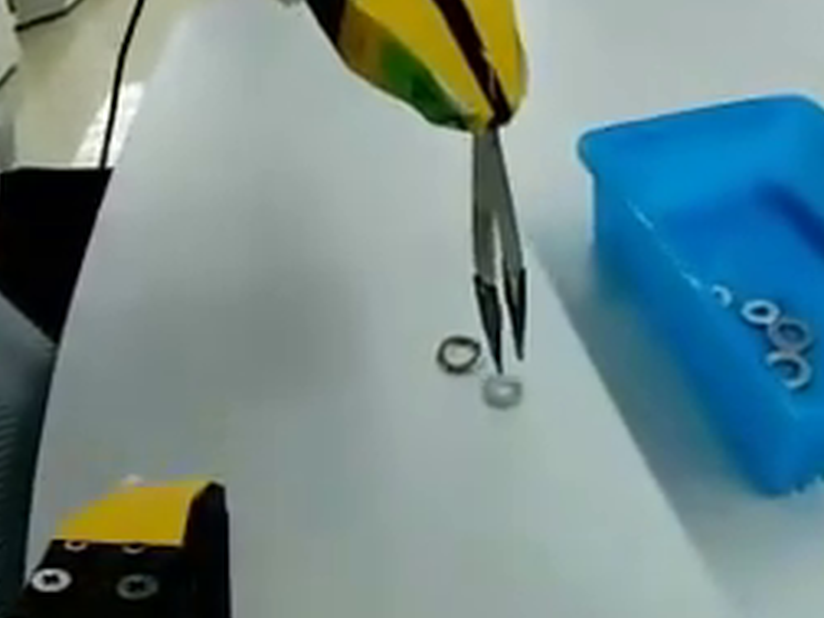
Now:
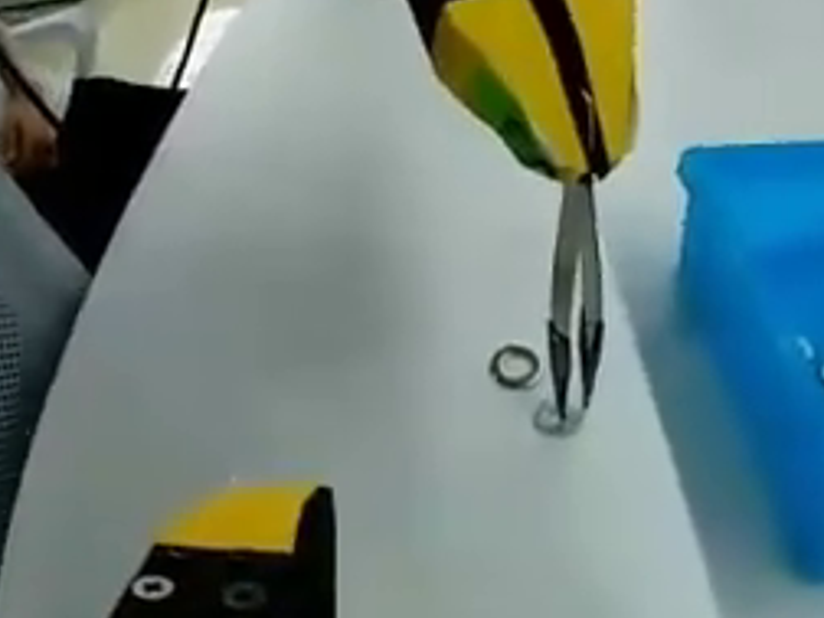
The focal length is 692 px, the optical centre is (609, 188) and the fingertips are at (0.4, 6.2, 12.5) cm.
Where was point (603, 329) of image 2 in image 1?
[526, 282]
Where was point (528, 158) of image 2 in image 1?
[438, 117]
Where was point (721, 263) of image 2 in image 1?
[633, 231]
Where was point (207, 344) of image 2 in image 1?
[174, 386]
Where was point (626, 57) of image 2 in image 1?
[509, 20]
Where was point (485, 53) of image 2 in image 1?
[389, 27]
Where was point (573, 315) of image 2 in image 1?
[496, 266]
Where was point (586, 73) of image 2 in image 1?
[478, 37]
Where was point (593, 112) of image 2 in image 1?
[490, 68]
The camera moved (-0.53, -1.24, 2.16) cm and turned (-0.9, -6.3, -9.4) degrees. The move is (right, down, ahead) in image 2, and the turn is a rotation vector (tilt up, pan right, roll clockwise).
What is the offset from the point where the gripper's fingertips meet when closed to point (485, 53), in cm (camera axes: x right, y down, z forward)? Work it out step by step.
Same point in image 1: (389, 27)
Lens distortion: too large to triangulate
Estimated depth ≈ 14.9 cm
Right of the camera = (x − centre x) × depth ÷ focal length = (485 − 609) × 14.9 ÷ 692 = -2.7 cm
Down from the camera = (y − centre y) × depth ÷ focal length = (53 − 188) × 14.9 ÷ 692 = -2.9 cm
Offset = (right, down, depth) − fingertips = (-2.7, -2.9, 14.9) − (0.4, 6.2, 12.5) = (-3.1, -9.1, 2.4) cm
Between the fingers? no
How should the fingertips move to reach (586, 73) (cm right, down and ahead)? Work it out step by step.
Same point in image 1: (478, 37)
Lens distortion: too large to triangulate
Estimated depth ≈ 16.0 cm
Right of the camera = (x − centre x) × depth ÷ focal length = (586 − 609) × 16.0 ÷ 692 = -0.5 cm
Down from the camera = (y − centre y) × depth ÷ focal length = (73 − 188) × 16.0 ÷ 692 = -2.7 cm
Offset = (right, down, depth) − fingertips = (-0.5, -2.7, 16.0) − (0.4, 6.2, 12.5) = (-0.9, -8.9, 3.5) cm
Between the fingers? no
